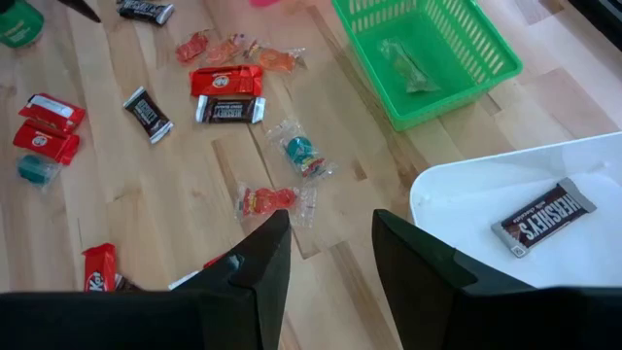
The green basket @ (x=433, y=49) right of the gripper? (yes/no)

yes

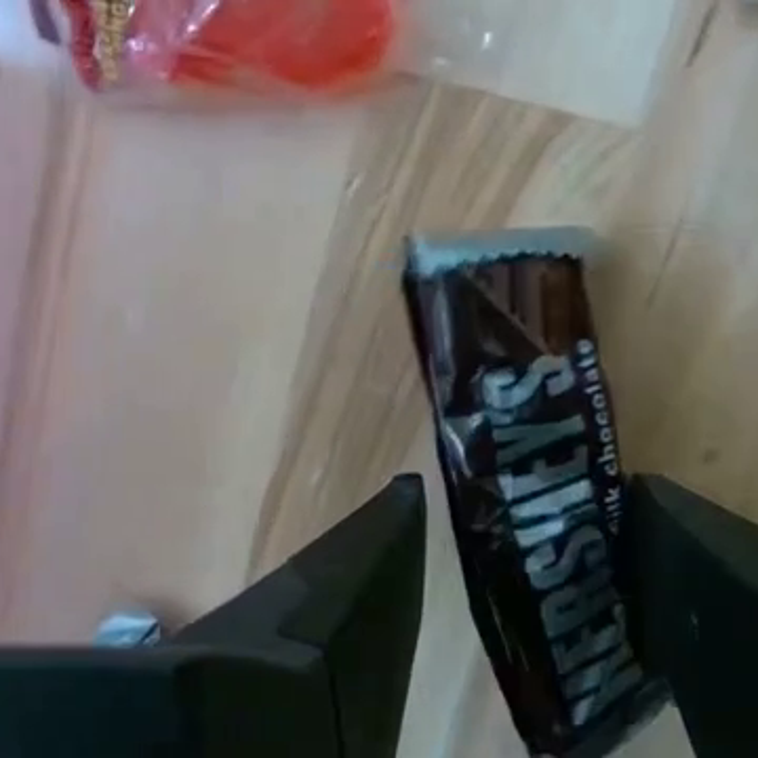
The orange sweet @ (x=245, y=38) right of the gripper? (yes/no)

no

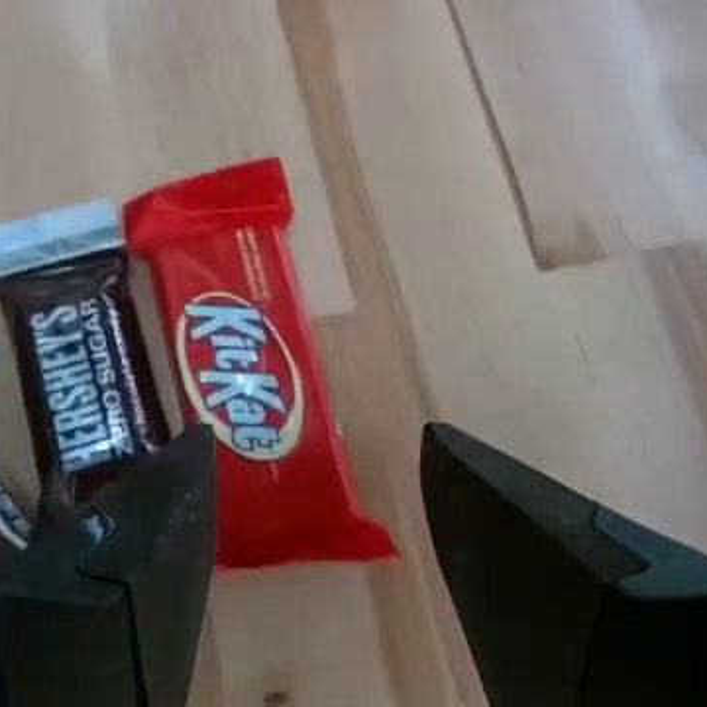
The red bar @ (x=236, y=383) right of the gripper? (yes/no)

no

